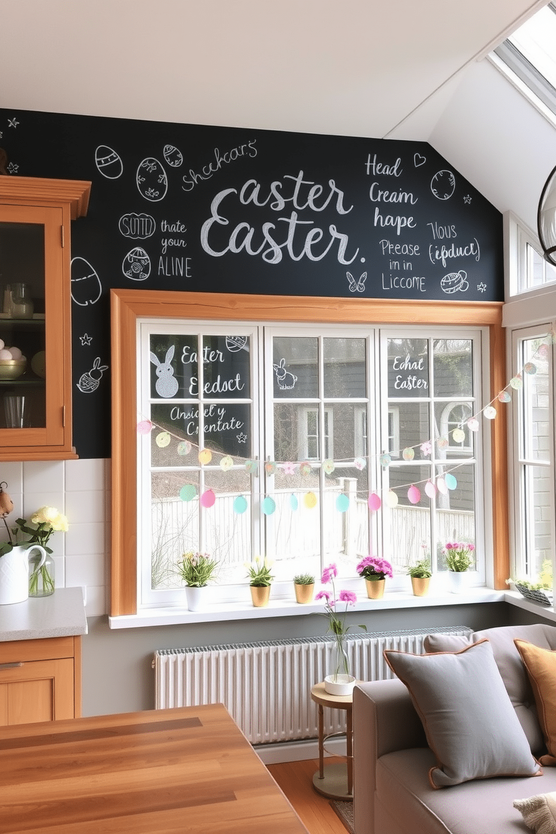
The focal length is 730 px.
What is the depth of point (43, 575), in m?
3.084
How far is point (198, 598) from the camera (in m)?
3.348
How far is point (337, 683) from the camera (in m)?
3.227
